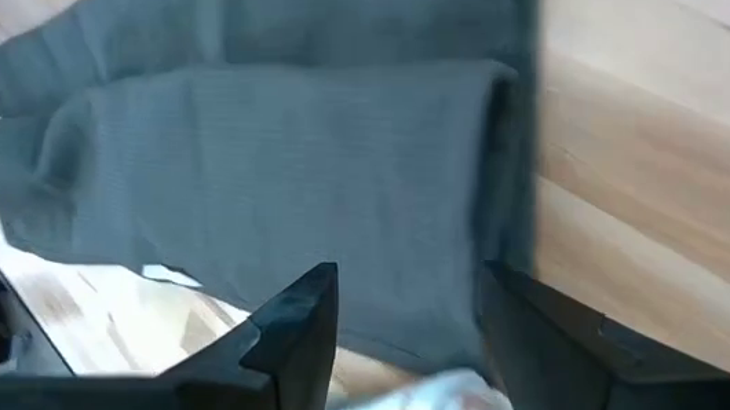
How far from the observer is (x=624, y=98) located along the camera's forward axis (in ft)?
0.512

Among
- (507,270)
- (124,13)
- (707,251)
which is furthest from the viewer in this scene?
(124,13)

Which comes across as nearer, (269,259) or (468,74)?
(468,74)

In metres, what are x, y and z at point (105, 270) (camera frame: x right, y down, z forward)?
(-0.241, 0.061, 0.413)

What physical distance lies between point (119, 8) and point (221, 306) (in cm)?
22.0

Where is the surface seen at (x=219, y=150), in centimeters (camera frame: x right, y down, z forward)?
(-8.1, -3.1, 25.1)

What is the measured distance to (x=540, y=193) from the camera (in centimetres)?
17.8

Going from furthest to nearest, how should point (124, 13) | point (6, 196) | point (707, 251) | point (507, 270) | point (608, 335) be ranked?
point (6, 196) → point (124, 13) → point (707, 251) → point (507, 270) → point (608, 335)

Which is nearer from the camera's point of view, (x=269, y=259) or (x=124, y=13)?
(x=269, y=259)

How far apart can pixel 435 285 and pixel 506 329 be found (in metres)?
0.109

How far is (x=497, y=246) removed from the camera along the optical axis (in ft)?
0.632

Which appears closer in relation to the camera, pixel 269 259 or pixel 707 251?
pixel 707 251

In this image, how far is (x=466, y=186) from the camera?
0.592 ft

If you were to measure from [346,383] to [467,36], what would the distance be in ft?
0.646

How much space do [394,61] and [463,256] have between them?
95 millimetres

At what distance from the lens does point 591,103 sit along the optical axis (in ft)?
0.532

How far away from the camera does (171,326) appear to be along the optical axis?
0.363m

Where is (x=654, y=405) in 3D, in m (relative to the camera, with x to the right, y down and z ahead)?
(0.035, 0.024, 0.052)

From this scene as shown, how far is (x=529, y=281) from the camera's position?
0.315 feet

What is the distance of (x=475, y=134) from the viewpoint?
0.572 feet

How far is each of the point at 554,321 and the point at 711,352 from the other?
12.3cm

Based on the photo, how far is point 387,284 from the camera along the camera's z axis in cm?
21.2
